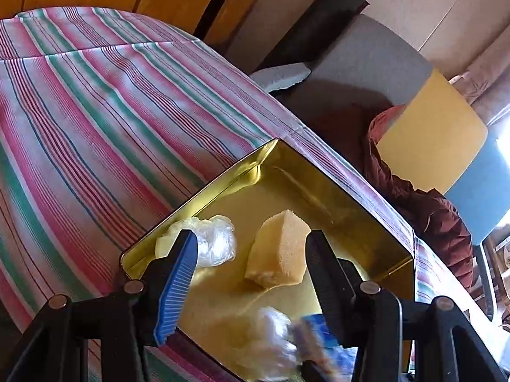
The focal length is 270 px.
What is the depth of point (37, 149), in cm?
20.7
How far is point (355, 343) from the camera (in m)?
0.063
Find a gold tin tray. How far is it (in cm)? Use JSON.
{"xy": [274, 179], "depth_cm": 37.5}
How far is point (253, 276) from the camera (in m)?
0.230
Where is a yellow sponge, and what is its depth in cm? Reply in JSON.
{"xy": [277, 255], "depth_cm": 21.5}
